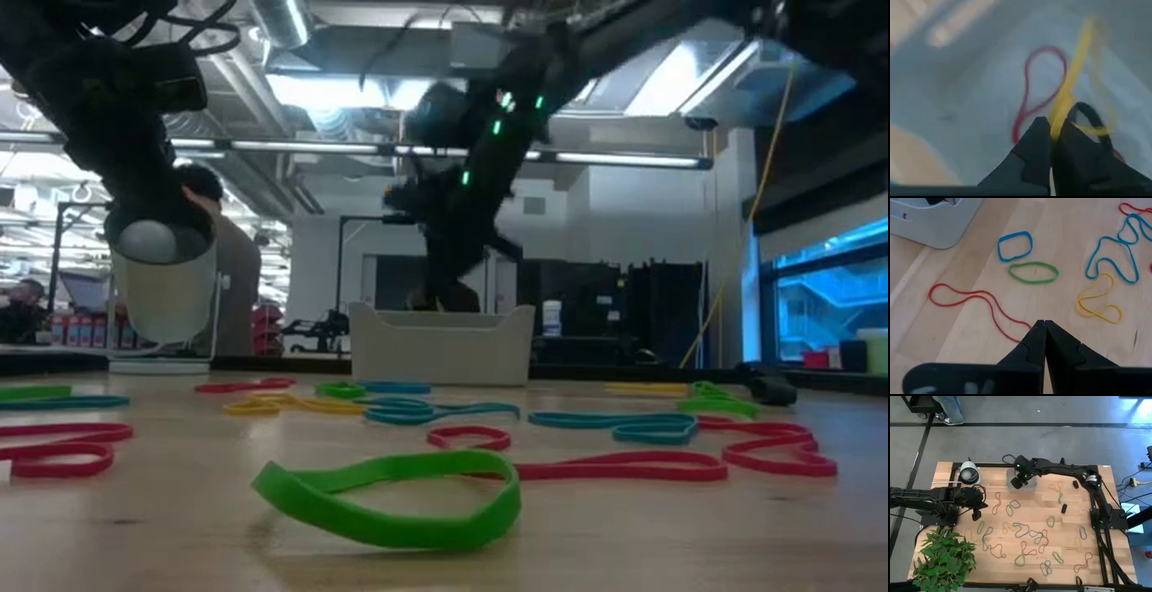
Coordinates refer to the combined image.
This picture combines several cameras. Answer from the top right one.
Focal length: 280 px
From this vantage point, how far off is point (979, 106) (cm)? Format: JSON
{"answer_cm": 20.8}
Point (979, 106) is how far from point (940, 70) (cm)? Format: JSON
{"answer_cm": 4.1}
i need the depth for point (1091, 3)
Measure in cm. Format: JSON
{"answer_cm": 20.8}
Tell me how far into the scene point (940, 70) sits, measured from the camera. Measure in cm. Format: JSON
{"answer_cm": 18.5}
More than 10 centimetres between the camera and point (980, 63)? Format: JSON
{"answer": true}
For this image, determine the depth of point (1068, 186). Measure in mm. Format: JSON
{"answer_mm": 75}
